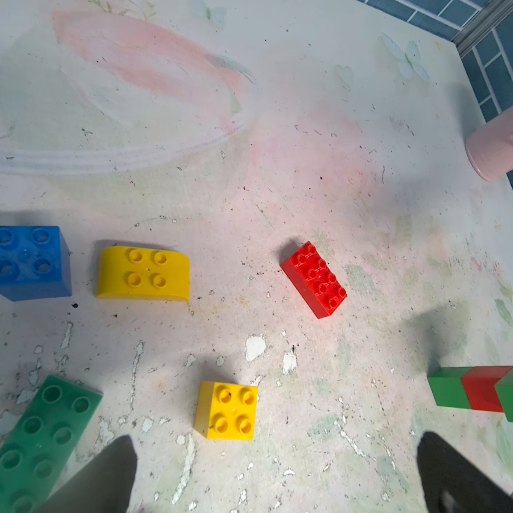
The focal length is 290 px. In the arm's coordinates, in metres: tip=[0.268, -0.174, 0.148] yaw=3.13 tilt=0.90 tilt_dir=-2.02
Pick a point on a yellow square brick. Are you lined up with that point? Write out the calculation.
Yellow square brick: at (227, 403)
Going straight down, the gripper lands at: (187, 404)
Gap right in the picture: about 0.016 m
Gap up in the picture: about 0.003 m
Picture right, in the arm's axes = (cos(yaw), sin(yaw)) = (cos(3.13), sin(3.13)) = (-1.000, 0.012)
Picture up, in the arm's axes = (-sin(yaw), cos(yaw)) = (-0.012, -1.000)
Move = gap right * picture right + gap up * picture up = 0.016 * (-1.000, 0.012) + 0.003 * (-0.012, -1.000) = (-0.016, -0.003) m
Goal = tip + move = (0.268, -0.174) + (-0.016, -0.003) = (0.252, -0.177) m
Length of the move = sqrt((-0.016)^2 + (-0.003)^2) = 0.016 m
Lined up (within 0.02 m)? 0.016 < 0.02, so yes
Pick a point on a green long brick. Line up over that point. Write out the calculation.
Green long brick: at (446, 380)
Going straight down, the gripper lands at: (187, 404)
Gap right in the picture: about 0.267 m
Gap up in the picture: about 0.014 m
Picture right, in the arm's axes = (cos(yaw), sin(yaw)) = (cos(3.13), sin(3.13)) = (-1.000, 0.012)
Picture up, in the arm's axes = (-sin(yaw), cos(yaw)) = (-0.012, -1.000)
Move = gap right * picture right + gap up * picture up = 0.267 * (-1.000, 0.012) + 0.014 * (-0.012, -1.000) = (-0.267, -0.011) m
Goal = tip + move = (0.268, -0.174) + (-0.267, -0.011) = (0.001, -0.185) m
Length of the move = sqrt((-0.267)^2 + (-0.011)^2) = 0.267 m
Lined up before the move (within 0.02 m)? 0.267 >= 0.02, so no
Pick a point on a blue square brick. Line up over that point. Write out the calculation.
Blue square brick: at (27, 252)
Going straight down, the gripper lands at: (187, 404)
Gap right in the picture: about -0.103 m
Gap up in the picture: about 0.080 m
Picture right, in the arm's axes = (cos(yaw), sin(yaw)) = (cos(3.13), sin(3.13)) = (-1.000, 0.012)
Picture up, in the arm's axes = (-sin(yaw), cos(yaw)) = (-0.012, -1.000)
Move = gap right * picture right + gap up * picture up = -0.103 * (-1.000, 0.012) + 0.080 * (-0.012, -1.000) = (0.102, -0.081) m
Goal = tip + move = (0.268, -0.174) + (0.102, -0.081) = (0.370, -0.255) m
Length of the move = sqrt(0.102^2 + (-0.081)^2) = 0.130 m
Lined up before the move (within 0.02 m)? 0.130 >= 0.02, so no
